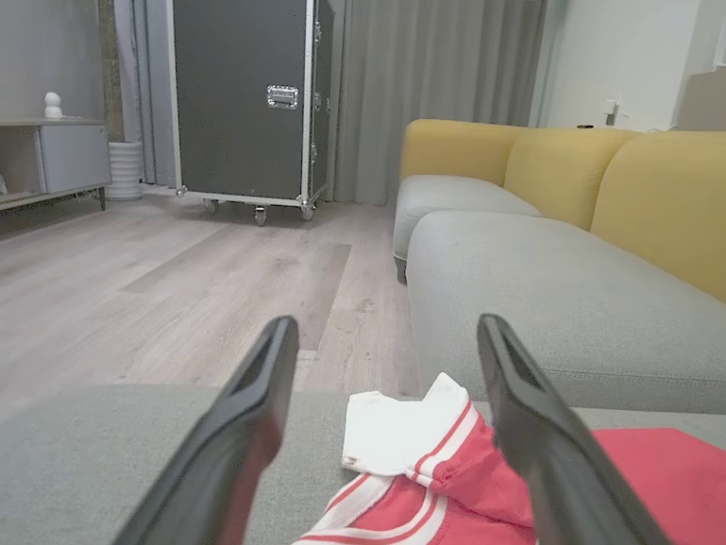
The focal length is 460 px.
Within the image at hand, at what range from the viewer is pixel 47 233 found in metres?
2.17

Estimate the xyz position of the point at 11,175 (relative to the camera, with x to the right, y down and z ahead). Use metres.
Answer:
(-1.633, -0.453, 2.202)

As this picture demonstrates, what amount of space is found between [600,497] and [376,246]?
2.34m

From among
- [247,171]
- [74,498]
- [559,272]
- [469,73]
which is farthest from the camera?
[469,73]

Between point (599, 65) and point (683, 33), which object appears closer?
point (683, 33)

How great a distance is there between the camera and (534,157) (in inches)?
86.45

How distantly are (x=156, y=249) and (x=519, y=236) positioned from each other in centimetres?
159.0

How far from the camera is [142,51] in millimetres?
3453

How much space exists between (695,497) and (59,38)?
3.46 m

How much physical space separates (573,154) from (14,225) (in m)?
2.55

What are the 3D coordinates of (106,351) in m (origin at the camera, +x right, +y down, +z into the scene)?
(-0.657, 0.205, 1.198)

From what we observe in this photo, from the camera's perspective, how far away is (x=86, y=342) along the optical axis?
4.067 ft

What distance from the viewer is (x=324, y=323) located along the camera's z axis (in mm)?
1458

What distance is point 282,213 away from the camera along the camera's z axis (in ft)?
9.80

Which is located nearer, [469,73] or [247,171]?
[247,171]

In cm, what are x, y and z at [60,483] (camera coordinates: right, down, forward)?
(-20.1, 14.0, 30.4)

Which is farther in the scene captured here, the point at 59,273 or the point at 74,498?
the point at 59,273

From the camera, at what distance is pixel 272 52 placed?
7.747ft

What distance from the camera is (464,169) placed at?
272.4 cm

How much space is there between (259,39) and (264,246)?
104.0cm

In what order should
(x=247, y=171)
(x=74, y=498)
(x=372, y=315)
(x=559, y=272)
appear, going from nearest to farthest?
(x=74, y=498), (x=559, y=272), (x=372, y=315), (x=247, y=171)

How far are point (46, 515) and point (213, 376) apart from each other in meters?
0.87

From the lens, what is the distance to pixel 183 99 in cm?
244.0
